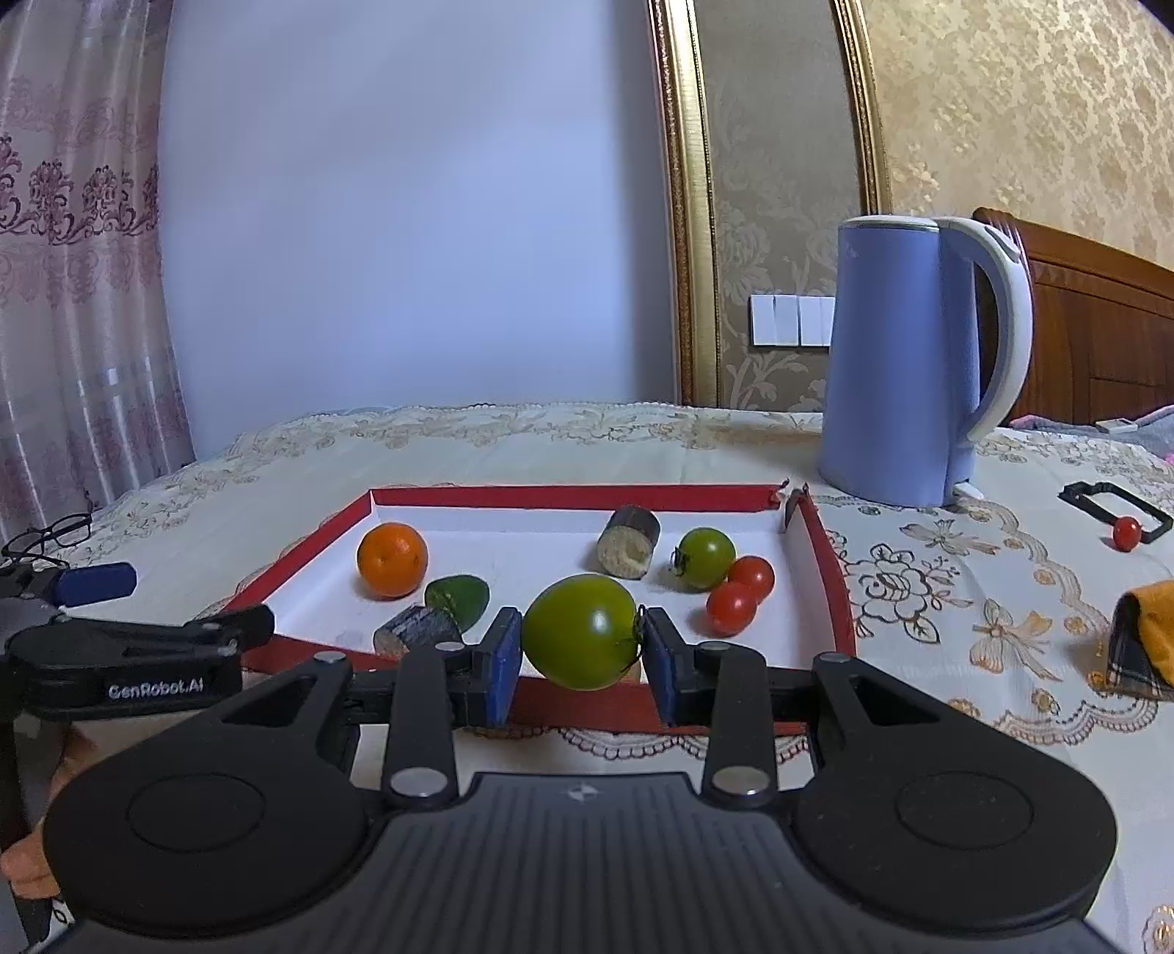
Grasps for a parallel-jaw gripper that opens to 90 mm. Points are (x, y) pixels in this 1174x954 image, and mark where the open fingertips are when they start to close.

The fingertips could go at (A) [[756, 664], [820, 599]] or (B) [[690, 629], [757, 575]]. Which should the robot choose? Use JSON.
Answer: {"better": "B", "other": "misses"}

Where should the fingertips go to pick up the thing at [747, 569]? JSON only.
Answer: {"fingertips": [[675, 600], [798, 630]]}

